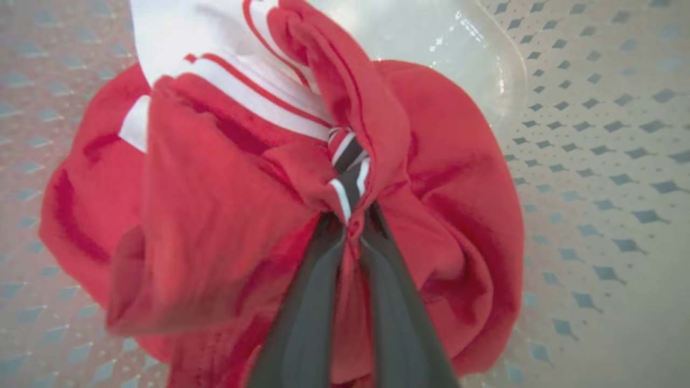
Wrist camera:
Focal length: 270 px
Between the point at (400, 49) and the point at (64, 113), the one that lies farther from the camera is the point at (400, 49).
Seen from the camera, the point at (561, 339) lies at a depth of 9.9 cm.
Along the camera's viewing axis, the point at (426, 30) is 17.8 cm out.
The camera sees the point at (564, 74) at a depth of 15.2 cm.
